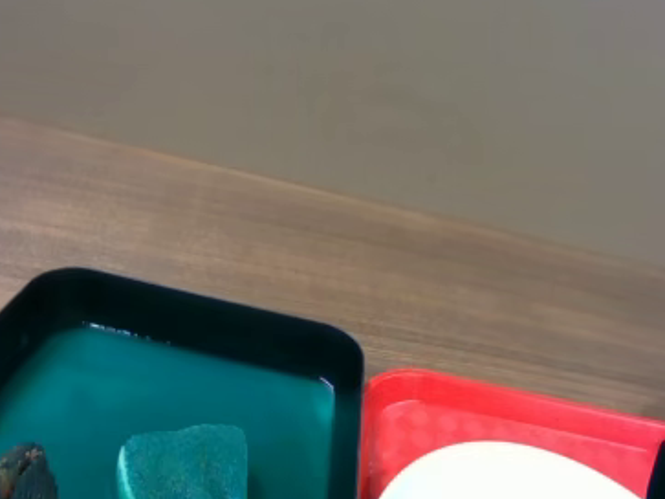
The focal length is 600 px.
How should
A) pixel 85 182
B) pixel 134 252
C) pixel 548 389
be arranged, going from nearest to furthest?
1. pixel 548 389
2. pixel 134 252
3. pixel 85 182

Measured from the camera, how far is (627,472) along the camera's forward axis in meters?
0.35

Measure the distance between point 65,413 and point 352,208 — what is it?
359 millimetres

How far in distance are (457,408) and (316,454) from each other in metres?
0.10

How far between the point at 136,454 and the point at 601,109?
1.689 feet

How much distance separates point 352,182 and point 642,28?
0.993 ft

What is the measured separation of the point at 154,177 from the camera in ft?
1.83

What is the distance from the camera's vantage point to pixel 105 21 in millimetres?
549

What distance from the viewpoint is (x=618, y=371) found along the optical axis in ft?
1.48

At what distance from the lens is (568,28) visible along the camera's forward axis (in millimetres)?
531

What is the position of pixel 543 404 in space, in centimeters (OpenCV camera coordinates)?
(13.4, 9.8, 37.0)

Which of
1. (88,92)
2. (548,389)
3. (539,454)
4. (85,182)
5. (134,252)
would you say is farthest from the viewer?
(88,92)

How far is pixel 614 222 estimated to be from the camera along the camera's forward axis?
62.4 cm

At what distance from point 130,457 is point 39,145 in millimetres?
405

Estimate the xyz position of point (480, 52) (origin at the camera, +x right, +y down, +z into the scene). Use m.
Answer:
(0.137, -0.181, 0.546)

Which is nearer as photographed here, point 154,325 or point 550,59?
point 154,325

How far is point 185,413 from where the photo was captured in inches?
12.44

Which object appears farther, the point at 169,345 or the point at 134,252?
the point at 134,252

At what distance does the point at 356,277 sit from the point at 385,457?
0.19 metres

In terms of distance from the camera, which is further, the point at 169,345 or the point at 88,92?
the point at 88,92

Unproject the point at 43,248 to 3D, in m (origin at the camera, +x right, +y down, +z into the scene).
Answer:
(-0.203, 0.000, 0.424)

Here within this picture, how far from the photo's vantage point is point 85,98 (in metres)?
0.58

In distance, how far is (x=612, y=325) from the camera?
1.676 feet
